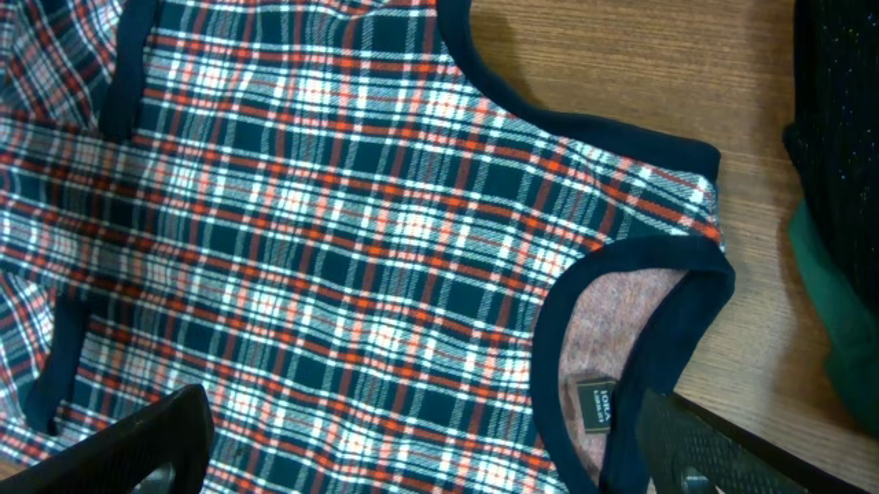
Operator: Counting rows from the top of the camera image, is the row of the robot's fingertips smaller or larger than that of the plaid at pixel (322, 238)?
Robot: Larger
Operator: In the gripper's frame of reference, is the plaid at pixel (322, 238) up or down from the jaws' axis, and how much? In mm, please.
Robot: 46 mm down
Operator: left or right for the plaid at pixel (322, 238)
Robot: Left
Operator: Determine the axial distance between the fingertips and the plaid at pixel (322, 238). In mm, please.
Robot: Roughly 196 mm
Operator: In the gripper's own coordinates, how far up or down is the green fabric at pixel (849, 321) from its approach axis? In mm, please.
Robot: 60 mm down
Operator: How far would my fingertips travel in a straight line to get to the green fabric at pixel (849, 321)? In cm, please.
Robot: Roughly 25.4 cm
